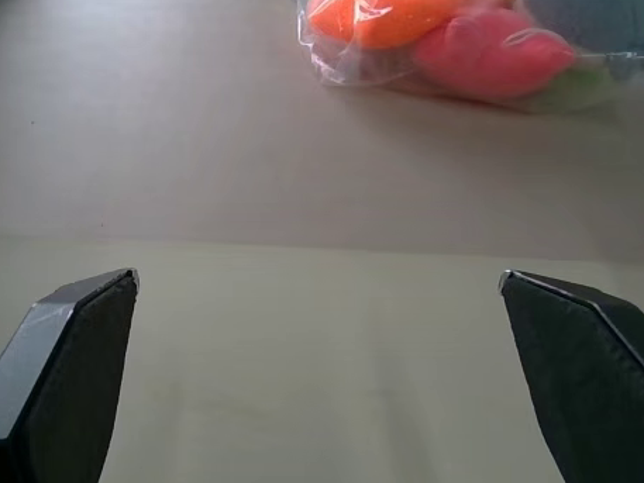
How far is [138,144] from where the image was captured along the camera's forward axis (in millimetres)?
244

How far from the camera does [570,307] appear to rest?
0.087 metres

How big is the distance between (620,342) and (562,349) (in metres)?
0.013

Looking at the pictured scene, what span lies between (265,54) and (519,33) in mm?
140

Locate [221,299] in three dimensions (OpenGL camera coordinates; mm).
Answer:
(-35, -20, -191)

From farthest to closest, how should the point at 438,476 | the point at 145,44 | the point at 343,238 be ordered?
the point at 145,44 > the point at 343,238 > the point at 438,476

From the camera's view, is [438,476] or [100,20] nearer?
[438,476]

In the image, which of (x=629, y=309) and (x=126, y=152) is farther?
(x=126, y=152)

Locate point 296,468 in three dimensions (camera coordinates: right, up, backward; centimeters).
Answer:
(-0.7, -6.4, -15.3)

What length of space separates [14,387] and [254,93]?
25.0 cm

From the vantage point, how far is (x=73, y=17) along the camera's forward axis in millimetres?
315

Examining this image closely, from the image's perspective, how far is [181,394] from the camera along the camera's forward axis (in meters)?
0.161

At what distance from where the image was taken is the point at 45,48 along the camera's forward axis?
0.286m

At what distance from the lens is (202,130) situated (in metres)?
0.260

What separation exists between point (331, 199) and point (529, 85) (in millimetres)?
148

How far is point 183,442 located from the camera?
5.91 inches

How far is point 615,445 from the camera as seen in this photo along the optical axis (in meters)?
0.074

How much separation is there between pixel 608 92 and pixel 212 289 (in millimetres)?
273

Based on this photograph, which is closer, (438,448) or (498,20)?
(438,448)

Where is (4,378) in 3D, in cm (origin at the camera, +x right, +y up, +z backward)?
(-3.8, -1.6, -6.2)

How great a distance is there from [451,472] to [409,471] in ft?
0.040

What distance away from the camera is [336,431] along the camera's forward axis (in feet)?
0.539

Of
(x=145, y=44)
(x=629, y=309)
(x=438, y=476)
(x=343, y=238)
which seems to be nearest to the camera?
(x=629, y=309)
